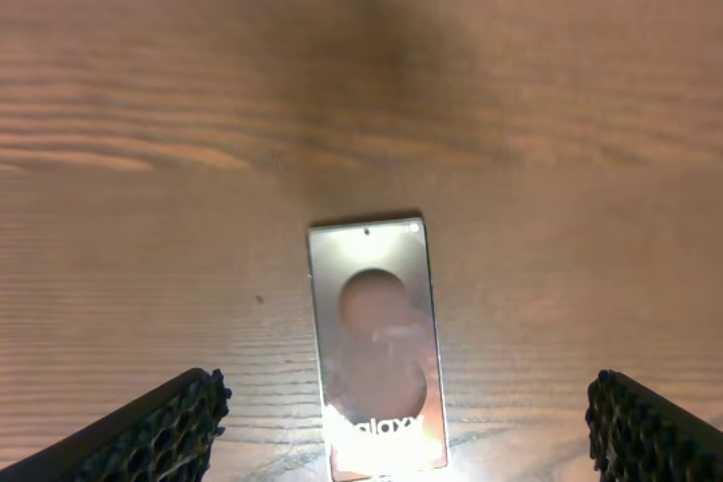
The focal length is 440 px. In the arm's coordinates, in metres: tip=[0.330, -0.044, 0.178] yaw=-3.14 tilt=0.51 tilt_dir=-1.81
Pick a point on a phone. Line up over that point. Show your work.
Phone: at (370, 272)
Going straight down, the gripper lands at: (367, 305)
Error right in the picture ≈ 0.001 m
Error up in the picture ≈ 0.021 m
Picture right, in the arm's axes = (cos(yaw), sin(yaw)) = (cos(-3.14), sin(-3.14)) = (-1.000, -0.002)
Picture up, in the arm's axes = (-sin(yaw), cos(yaw)) = (0.002, -1.000)
Move = error right * picture right + error up * picture up = 0.001 * (-1.000, -0.002) + 0.021 * (0.002, -1.000) = (-0.001, -0.021) m
Target = tip + move = (0.330, -0.044) + (-0.001, -0.021) = (0.329, -0.065) m
Distance to move = sqrt((-0.001)^2 + (-0.021)^2) = 0.021 m
Already lined up (within 0.02 m)? 0.021 >= 0.02, so no
